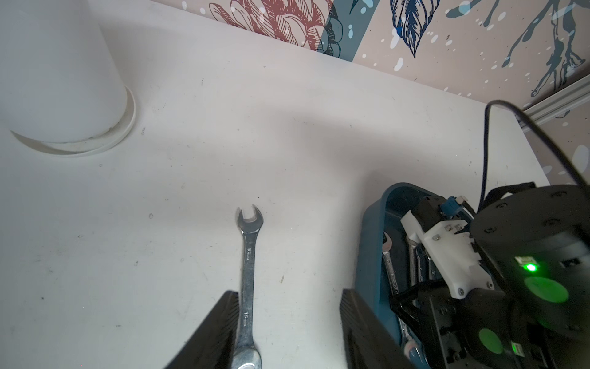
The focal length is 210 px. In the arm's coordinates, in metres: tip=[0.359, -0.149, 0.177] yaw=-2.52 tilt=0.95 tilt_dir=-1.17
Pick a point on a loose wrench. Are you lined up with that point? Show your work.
Loose wrench: pixel (248, 265)
Going straight down, the gripper lands at: (249, 291)
Offset right in the image ≈ -0.004 m
Offset up in the image ≈ 0.027 m
Image right, in the arm's axes = (cos(yaw), sin(yaw)) = (cos(-2.52), sin(-2.52)) = (-0.813, -0.582)
Image up, in the arm's axes = (-sin(yaw), cos(yaw)) = (0.582, -0.813)
Move = offset right × image right + offset up × image up = -0.004 × (-0.813, -0.582) + 0.027 × (0.582, -0.813) = (0.019, -0.020) m
Target = tip + move = (0.359, -0.149) + (0.019, -0.020) = (0.378, -0.169) m
Length of the move = √(0.019² + (-0.020)²) = 0.028 m
Lined up (within 0.02 m)? 0.028 ≥ 0.02, so no
